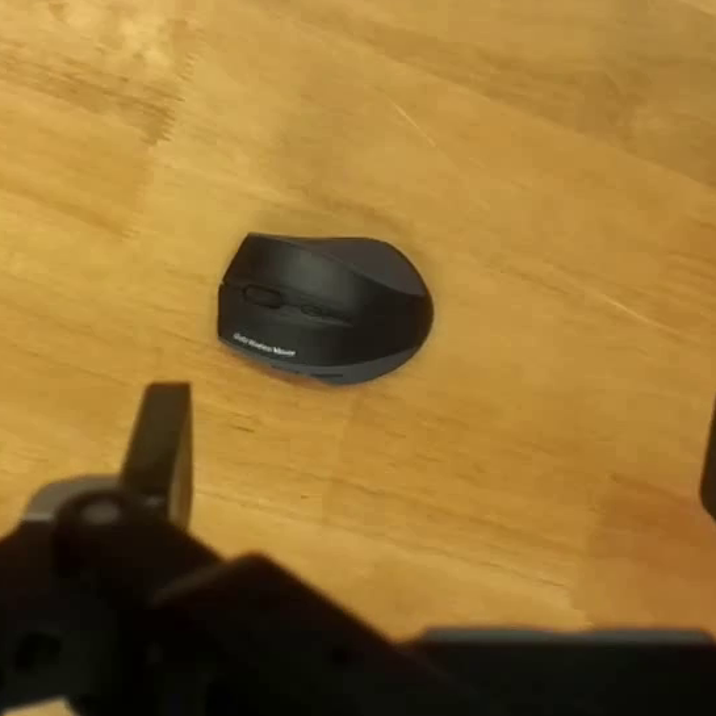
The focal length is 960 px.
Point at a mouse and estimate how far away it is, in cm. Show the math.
Location: (325, 310)
Opposite edges: (216, 304), (434, 315)
Apparent size = √((434 − 216)² + (315 − 304)²) = 218 px
Physical size ≈ 10.5 cm
Distance from the camera = focal length × physical size ÷ apparent size = 960 × 10.5 ÷ 218 = 46.2 cm
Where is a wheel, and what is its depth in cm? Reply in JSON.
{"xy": [262, 296], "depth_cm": 43.6}
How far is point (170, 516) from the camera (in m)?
0.125
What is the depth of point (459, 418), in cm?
49.0
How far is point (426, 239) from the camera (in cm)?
47.3
